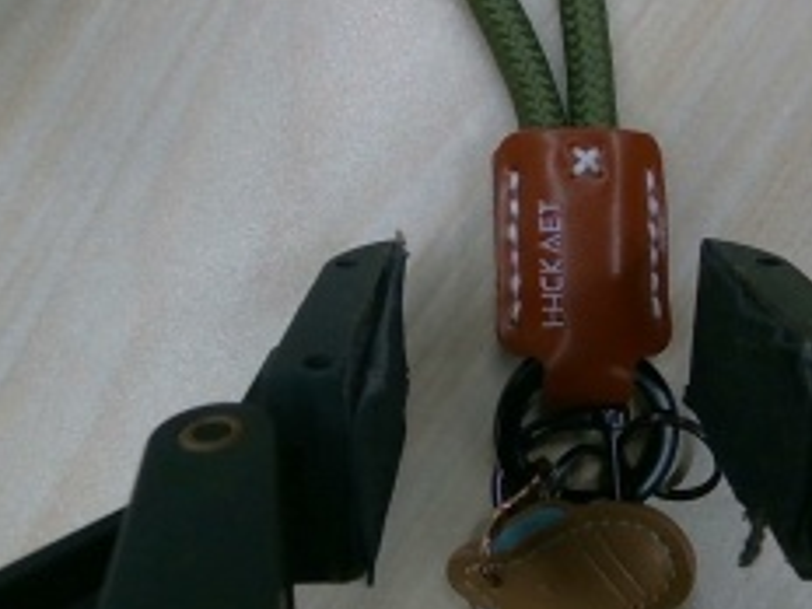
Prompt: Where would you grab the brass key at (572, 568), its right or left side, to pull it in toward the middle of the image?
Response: left

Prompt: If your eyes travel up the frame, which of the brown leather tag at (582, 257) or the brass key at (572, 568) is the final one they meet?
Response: the brown leather tag

